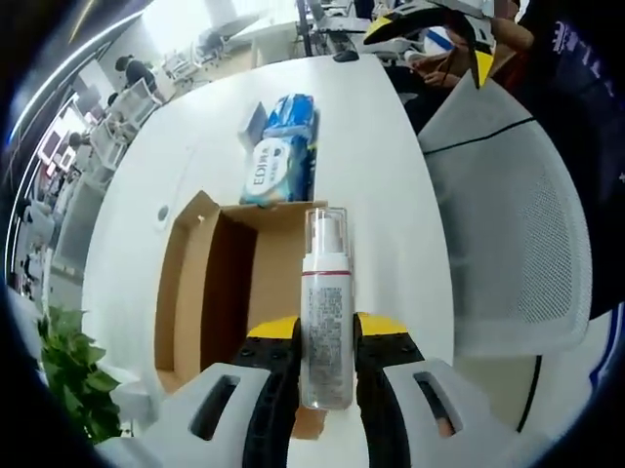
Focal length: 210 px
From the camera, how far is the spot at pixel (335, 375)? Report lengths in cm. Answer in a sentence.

From the lens, the spot at pixel (335, 375) is about 8.6 centimeters away.

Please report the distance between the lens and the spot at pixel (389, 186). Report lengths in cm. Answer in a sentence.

The range from the camera to the spot at pixel (389, 186) is 34.7 centimeters.

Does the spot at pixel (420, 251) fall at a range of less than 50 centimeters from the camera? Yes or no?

yes

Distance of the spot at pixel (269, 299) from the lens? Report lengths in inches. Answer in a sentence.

The spot at pixel (269, 299) appears at a camera distance of 11.6 inches.

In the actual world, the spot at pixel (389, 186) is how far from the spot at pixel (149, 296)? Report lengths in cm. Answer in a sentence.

As the crow flies, the spot at pixel (389, 186) to the spot at pixel (149, 296) is 54.8 centimeters.

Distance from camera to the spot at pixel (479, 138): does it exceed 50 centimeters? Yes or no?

no

